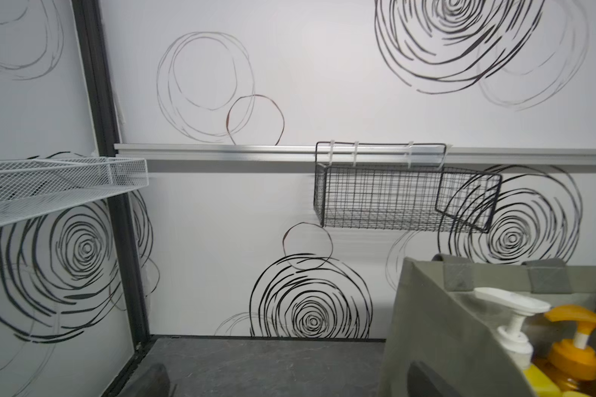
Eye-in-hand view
Q: In the direction the gripper is pointing, how far off is the small orange dish soap bottle near 570,364?
a) 7.2 in
b) 11.4 in
c) 18.2 in
d) 4.5 in
A: d
Q: left/right distance from the fingertips to the small orange dish soap bottle near 570,364
a) 11.8 in to the right
b) 11.8 in to the left
A: a
